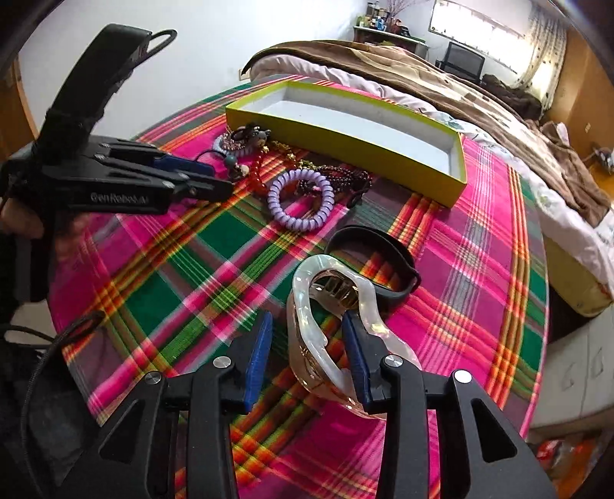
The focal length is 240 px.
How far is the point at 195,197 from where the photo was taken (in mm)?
152

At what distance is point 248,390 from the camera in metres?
0.067

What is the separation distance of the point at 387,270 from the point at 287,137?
0.174 meters

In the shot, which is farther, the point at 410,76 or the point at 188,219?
the point at 410,76

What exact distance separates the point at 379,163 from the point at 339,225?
0.275 feet

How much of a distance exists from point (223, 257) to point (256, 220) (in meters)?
0.039

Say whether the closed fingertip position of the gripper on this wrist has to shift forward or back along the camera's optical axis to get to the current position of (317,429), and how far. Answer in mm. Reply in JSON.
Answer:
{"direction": "back", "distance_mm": 26}

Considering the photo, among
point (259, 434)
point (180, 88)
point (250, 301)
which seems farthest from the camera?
point (180, 88)

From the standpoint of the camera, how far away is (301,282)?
0.386 ft

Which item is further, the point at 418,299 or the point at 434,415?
the point at 418,299

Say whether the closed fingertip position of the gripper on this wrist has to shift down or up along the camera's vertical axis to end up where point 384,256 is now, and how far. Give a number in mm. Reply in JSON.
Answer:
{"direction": "up", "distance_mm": 38}

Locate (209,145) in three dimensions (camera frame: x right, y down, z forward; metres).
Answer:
(-0.113, -0.132, 0.240)

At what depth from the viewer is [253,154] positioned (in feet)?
0.740

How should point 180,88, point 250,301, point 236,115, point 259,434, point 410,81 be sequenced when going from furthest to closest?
point 180,88
point 410,81
point 236,115
point 250,301
point 259,434

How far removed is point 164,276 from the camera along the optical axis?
147mm

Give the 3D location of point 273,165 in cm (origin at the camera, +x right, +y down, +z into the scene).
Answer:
(-3.1, -9.2, 22.0)

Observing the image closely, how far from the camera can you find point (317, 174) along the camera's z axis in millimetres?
181

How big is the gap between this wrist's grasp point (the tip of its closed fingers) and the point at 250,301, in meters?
0.039

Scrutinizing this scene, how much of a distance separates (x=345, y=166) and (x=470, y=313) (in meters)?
0.177

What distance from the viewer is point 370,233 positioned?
6.40 inches

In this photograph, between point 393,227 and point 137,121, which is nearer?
point 393,227

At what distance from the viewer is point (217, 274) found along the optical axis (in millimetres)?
152

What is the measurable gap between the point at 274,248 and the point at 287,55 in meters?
0.876

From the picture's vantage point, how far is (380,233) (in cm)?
16.0

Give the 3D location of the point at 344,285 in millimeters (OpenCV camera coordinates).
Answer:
(21, 14, 123)

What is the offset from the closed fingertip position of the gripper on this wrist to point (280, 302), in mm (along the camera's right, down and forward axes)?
(-17, -9, 15)

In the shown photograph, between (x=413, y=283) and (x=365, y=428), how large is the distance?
0.305 ft
